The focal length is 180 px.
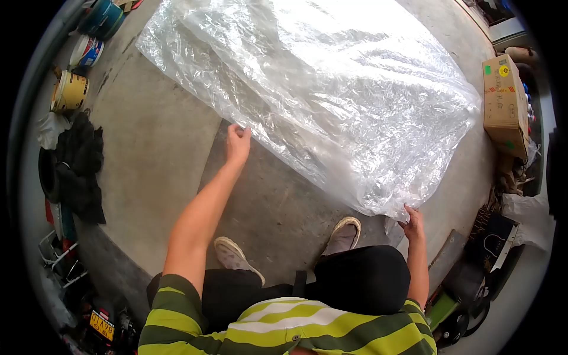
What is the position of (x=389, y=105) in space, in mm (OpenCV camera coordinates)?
(372, -247, 538)

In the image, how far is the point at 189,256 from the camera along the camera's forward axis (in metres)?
0.262

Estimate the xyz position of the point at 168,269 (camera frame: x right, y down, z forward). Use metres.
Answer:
(-0.204, 0.168, 0.236)

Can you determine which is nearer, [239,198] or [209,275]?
[209,275]

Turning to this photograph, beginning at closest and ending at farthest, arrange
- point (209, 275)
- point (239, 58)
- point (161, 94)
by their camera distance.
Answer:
point (209, 275)
point (239, 58)
point (161, 94)

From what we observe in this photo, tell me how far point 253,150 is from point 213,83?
11.54 inches

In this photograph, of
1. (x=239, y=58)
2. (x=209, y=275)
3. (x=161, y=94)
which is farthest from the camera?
(x=161, y=94)

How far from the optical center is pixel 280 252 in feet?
2.143

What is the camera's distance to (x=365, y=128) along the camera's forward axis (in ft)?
1.831

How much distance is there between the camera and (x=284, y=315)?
0.259 meters

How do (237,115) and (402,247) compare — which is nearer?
(237,115)

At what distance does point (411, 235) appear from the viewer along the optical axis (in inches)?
17.11

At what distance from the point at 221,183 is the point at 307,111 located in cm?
35.4

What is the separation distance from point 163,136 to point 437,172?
3.615ft

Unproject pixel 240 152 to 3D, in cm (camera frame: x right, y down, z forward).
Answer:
(-11.7, -5.7, 46.4)

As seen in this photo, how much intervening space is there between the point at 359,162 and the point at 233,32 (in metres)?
0.670

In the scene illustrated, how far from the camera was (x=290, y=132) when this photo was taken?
57.8cm

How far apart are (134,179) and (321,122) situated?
0.882 meters

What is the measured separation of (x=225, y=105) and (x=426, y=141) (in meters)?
0.774

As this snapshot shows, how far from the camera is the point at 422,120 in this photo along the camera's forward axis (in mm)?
540

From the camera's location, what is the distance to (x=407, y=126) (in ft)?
1.836

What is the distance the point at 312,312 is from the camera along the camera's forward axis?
25.3cm

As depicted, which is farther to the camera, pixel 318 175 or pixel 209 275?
pixel 318 175
